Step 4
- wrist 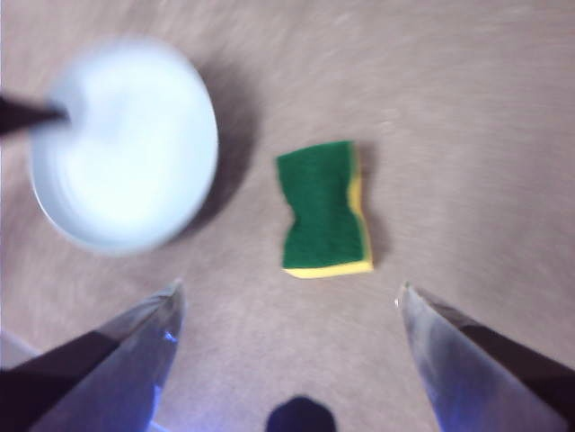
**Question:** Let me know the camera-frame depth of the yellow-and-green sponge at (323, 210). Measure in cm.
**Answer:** 31.0 cm.

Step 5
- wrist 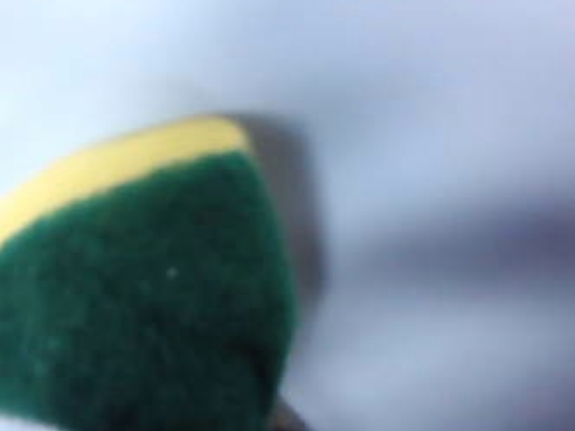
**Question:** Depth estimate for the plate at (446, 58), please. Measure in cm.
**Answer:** 14.8 cm.

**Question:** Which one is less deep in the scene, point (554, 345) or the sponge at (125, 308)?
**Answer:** The sponge at (125, 308).

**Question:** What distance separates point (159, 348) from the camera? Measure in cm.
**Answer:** 11.5 cm.

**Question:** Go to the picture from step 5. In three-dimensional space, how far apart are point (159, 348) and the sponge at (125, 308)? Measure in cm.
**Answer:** 0.9 cm.

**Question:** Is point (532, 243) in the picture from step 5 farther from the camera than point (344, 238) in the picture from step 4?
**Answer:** No.

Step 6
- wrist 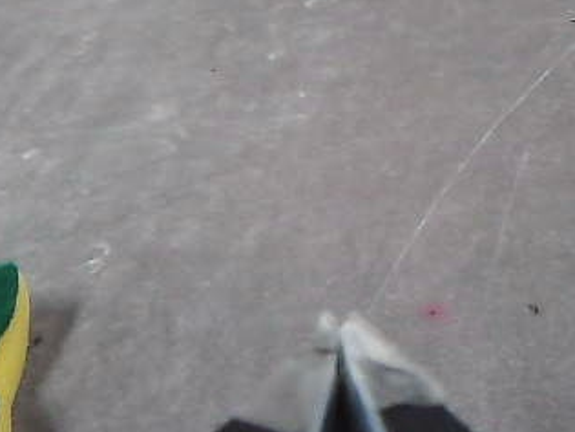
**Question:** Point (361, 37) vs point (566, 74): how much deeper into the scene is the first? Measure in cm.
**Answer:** 9.4 cm.

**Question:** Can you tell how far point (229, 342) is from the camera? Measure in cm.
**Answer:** 32.0 cm.

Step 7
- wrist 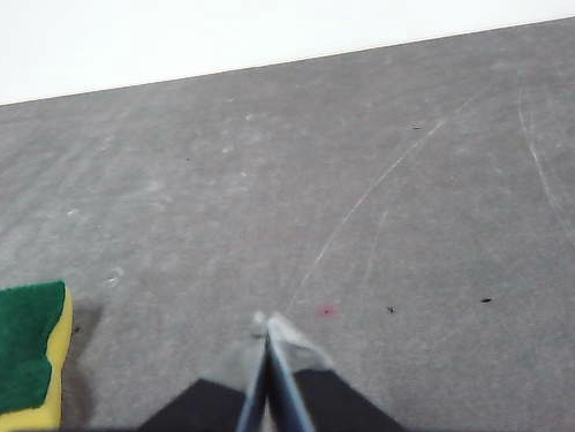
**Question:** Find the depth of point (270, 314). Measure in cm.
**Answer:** 31.6 cm.

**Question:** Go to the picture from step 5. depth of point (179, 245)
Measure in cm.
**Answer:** 12.6 cm.

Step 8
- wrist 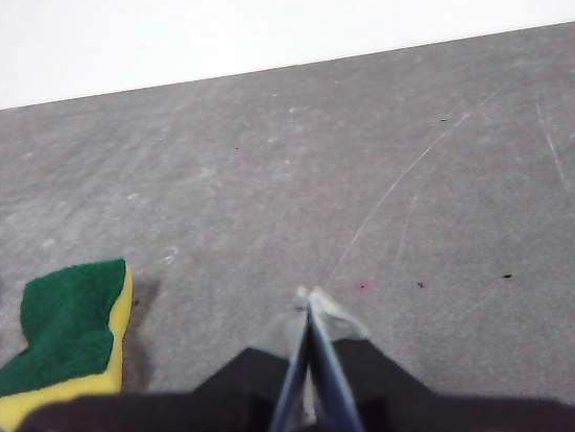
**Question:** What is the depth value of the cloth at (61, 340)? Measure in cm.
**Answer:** 27.3 cm.

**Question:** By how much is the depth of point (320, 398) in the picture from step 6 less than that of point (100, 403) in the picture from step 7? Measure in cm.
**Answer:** 17.3 cm.

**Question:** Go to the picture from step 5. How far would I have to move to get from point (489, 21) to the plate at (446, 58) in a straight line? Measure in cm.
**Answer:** 0.9 cm.

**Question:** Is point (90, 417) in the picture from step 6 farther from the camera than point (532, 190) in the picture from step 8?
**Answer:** No.

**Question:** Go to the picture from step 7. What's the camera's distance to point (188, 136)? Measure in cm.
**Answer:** 57.7 cm.

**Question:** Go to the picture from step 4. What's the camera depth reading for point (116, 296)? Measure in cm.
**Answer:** 40.6 cm.

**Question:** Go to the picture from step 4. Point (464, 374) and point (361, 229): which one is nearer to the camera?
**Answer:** Point (464, 374).

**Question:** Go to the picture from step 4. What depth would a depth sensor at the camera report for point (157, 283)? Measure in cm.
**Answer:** 39.2 cm.

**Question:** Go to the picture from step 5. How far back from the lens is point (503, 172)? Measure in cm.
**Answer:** 15.5 cm.

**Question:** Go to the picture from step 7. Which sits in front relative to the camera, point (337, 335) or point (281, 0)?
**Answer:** Point (337, 335).

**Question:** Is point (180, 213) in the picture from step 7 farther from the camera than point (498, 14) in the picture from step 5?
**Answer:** Yes.

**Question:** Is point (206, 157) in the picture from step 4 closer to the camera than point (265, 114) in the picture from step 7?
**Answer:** Yes.

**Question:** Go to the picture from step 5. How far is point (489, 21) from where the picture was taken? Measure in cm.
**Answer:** 14.6 cm.

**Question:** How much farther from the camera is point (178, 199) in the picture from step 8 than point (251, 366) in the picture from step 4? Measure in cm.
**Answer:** 12.5 cm.

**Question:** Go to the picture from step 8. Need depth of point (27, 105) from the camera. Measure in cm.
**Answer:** 85.2 cm.

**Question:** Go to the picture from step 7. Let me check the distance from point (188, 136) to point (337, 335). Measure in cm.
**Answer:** 35.3 cm.

